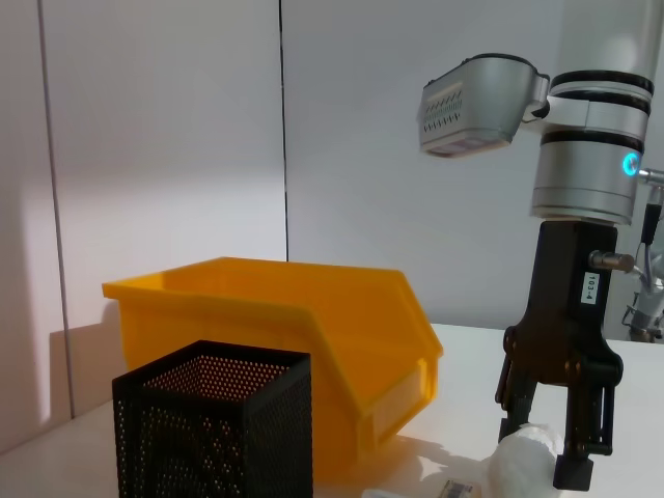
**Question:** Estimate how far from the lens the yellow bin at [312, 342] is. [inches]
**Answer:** 14.9

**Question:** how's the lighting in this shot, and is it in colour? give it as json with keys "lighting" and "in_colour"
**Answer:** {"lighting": "bright, with some shadows", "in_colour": true}

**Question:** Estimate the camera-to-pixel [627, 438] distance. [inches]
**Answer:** 18.3

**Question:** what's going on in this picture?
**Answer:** a robot arm with a black gripper is reaching down to a crumpled white object on a white table, near a plastic bin and a mesh holder.

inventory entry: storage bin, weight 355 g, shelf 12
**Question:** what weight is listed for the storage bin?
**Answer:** 355 g

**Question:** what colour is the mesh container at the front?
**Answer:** black

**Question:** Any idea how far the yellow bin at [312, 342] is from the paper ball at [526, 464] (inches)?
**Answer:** 5.3

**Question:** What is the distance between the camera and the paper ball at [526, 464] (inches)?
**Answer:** 13.5

